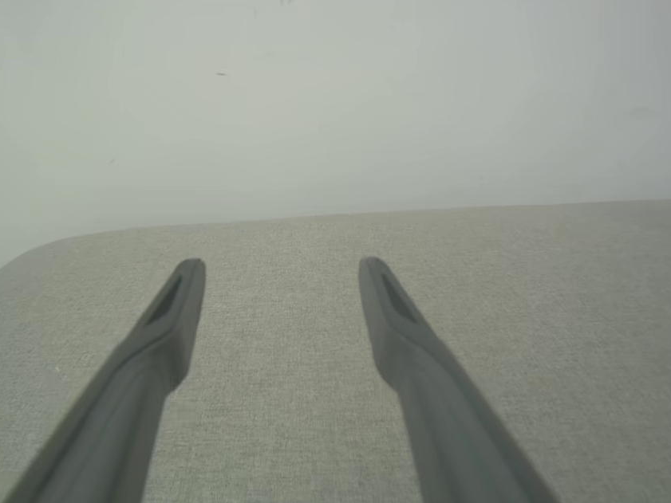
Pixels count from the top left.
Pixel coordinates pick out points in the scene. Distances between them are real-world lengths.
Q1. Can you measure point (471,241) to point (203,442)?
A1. approximately 31.1 cm

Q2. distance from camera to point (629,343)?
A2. approximately 27.7 cm

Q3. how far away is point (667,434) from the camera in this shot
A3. approximately 22.3 cm

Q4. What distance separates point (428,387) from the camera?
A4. approximately 7.0 cm

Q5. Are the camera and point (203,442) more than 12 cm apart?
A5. yes

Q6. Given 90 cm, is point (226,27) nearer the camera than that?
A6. yes

